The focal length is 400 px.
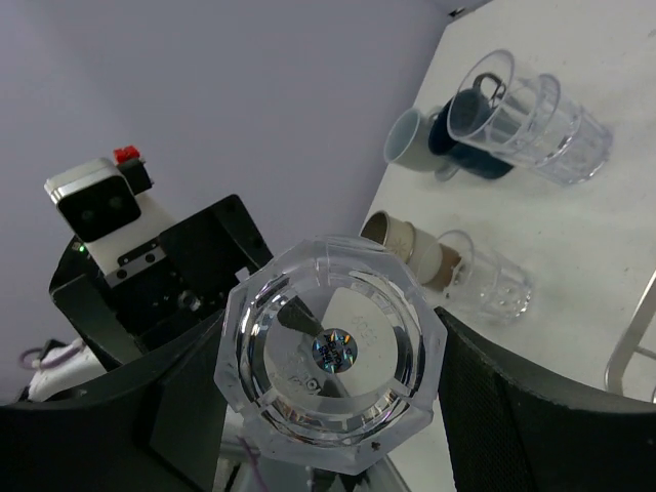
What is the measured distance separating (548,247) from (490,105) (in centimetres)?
15.4

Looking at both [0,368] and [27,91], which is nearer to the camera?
[27,91]

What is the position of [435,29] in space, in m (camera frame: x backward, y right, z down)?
(-0.836, 0.207, -0.467)

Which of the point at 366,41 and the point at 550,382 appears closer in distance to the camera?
the point at 550,382

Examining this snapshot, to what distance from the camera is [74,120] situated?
67.0 centimetres

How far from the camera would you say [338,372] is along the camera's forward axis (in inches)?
4.44

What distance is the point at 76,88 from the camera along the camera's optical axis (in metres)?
0.663

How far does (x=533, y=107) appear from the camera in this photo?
13.39 inches

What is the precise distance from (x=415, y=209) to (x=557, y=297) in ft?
1.048

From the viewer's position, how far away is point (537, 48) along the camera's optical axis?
1.728ft

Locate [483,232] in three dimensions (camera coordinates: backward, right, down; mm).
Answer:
(-500, 183, -25)

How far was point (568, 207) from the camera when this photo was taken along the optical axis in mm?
401

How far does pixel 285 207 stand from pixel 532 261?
1.671 ft

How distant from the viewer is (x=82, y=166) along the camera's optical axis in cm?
24.5

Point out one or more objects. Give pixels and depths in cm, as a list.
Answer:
- light mug [411,138]: 54.9 cm
- brown cup [405,246]: 47.4 cm
- navy mug [480,161]: 48.2 cm

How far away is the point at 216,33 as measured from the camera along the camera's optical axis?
0.712 m

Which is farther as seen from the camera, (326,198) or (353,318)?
(326,198)

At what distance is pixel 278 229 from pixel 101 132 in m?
0.352
